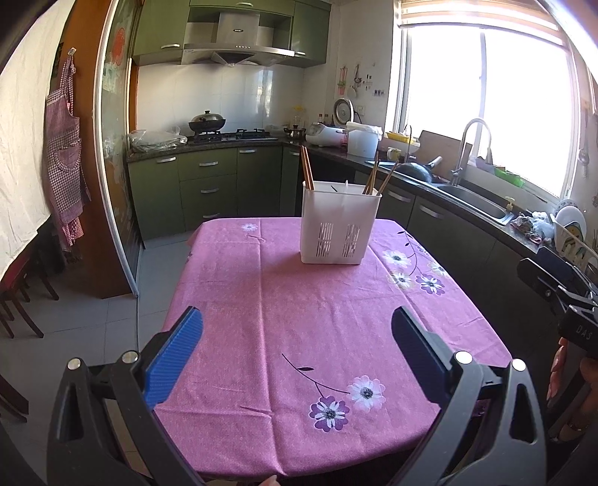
the white utensil holder seen at (337, 217) width across (cm)	13.9
distance camera to the white utensil holder seen at (337, 217) (cm)	41.7
